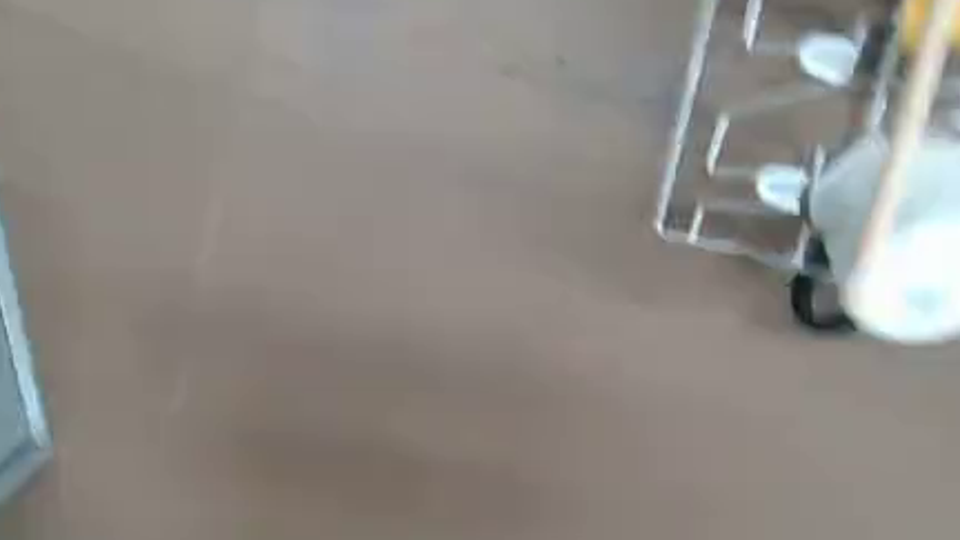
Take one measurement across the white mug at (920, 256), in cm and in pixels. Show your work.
True size ≈ 12.6 cm
Edges: (874, 133), (951, 336)
Size in the image = √((951 − 874)² + (336 − 133)²) = 217 px
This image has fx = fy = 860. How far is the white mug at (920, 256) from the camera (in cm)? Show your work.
Depth = focal length × true size / size in the image = 860 × 12.6 / 217 = 49.9 cm
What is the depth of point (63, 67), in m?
0.599
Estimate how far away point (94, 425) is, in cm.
65.0
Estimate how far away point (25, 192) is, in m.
0.616
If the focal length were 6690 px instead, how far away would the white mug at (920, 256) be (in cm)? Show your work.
Depth = focal length × true size / size in the image = 6690 × 12.6 / 217 = 388.5 cm
